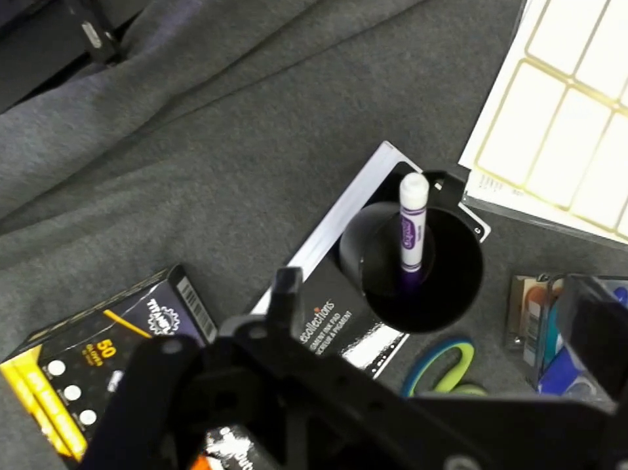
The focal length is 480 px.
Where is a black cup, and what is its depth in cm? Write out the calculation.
Location: (420, 308)
Endpoints: (340, 261), (482, 274)
Size in pixels = √((482 − 340)² + (274 − 261)²) = 143 px
Actual size ≈ 10.5 cm
Depth = focal length × actual size / size in pixels = 480 × 10.5 / 143 = 35.2 cm
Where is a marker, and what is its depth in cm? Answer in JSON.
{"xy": [414, 187], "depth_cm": 26.9}
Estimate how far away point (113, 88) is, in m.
0.352
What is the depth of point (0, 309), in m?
0.389
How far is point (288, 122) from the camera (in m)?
0.408
